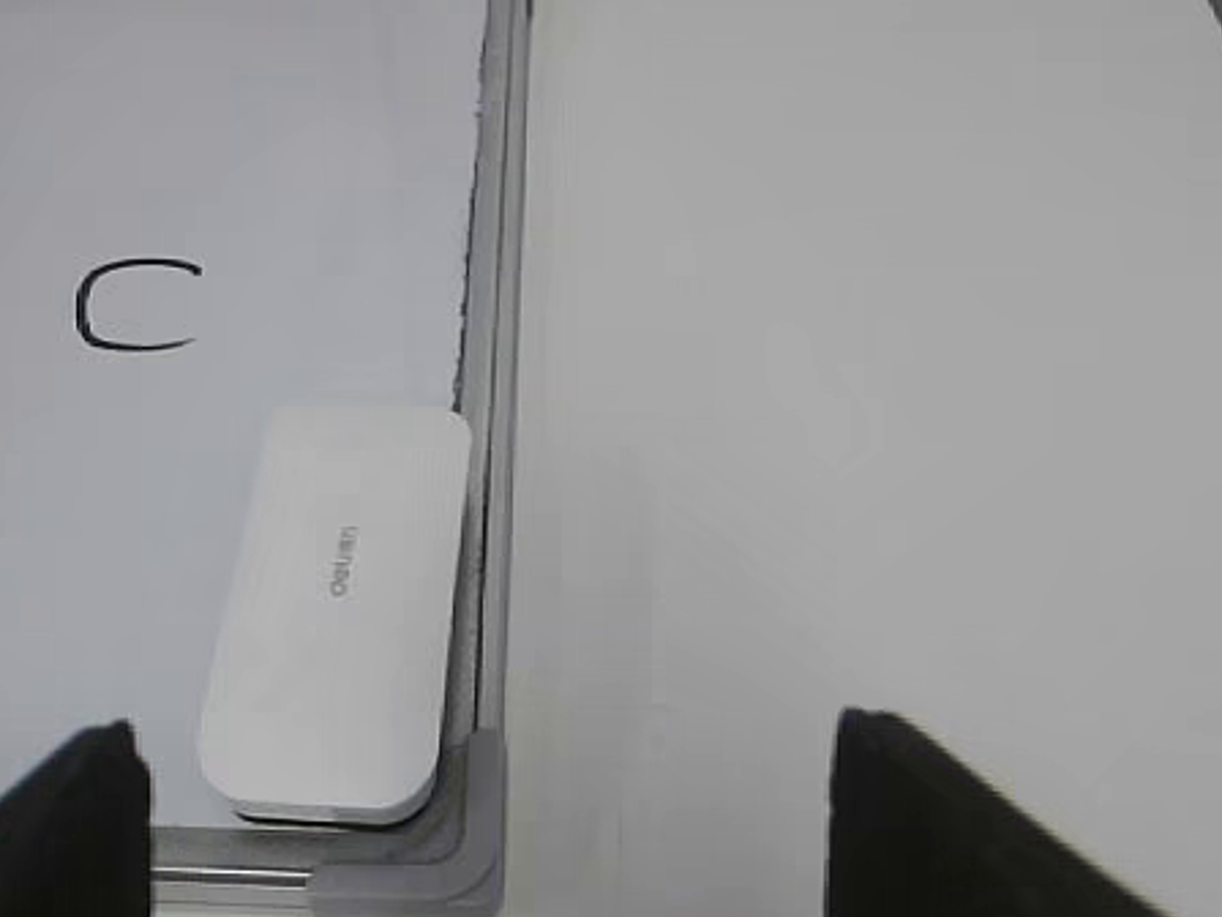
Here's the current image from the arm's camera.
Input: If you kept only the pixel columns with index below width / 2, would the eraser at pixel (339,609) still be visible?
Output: yes
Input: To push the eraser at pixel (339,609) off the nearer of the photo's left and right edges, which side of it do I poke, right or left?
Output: right
